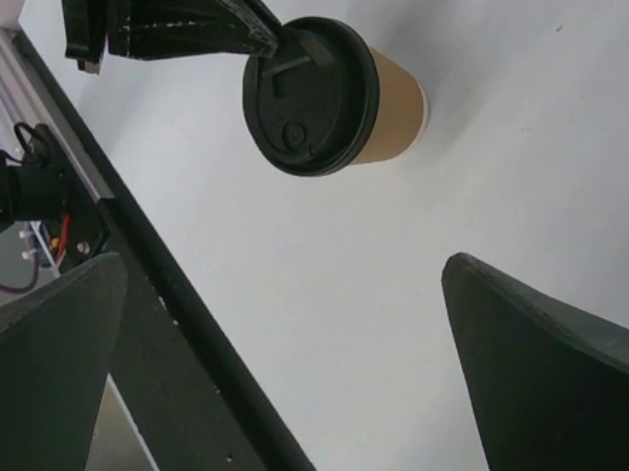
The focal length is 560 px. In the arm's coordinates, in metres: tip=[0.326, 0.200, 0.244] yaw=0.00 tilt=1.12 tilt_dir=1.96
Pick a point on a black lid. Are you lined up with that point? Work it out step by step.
Black lid: at (311, 97)
Spot straight below the gripper: (525, 256)
Offset right in the image ≈ -0.078 m
Offset up in the image ≈ 0.087 m
Image right, in the arm's axes = (cos(yaw), sin(yaw)) = (cos(0.00), sin(0.00)) = (1.000, 0.000)
Image up, in the arm's axes = (-sin(yaw), cos(yaw)) = (0.000, 1.000)
Move = offset right × image right + offset up × image up = -0.078 × (1.000, 0.000) + 0.087 × (0.000, 1.000) = (-0.078, 0.087) m
Goal = tip + move = (0.326, 0.200) + (-0.078, 0.087) = (0.248, 0.287) m
Length of the move = √((-0.078)² + 0.087²) = 0.117 m
Lined up (within 0.02 m)? 0.117 ≥ 0.02, so no
